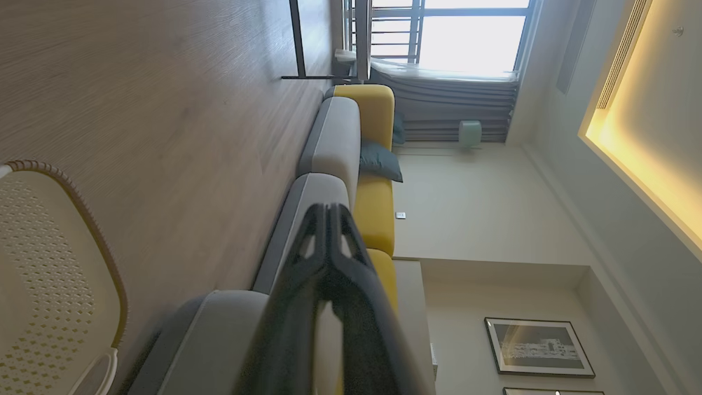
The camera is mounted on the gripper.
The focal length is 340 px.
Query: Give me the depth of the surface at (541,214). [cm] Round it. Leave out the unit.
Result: 296
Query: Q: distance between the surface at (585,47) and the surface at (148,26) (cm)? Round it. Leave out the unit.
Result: 343
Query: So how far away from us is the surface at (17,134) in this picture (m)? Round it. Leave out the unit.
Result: 0.45
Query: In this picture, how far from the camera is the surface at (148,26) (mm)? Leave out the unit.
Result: 704
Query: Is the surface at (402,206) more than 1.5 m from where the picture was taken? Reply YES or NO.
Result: YES.
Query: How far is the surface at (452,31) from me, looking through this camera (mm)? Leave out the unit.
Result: 3440
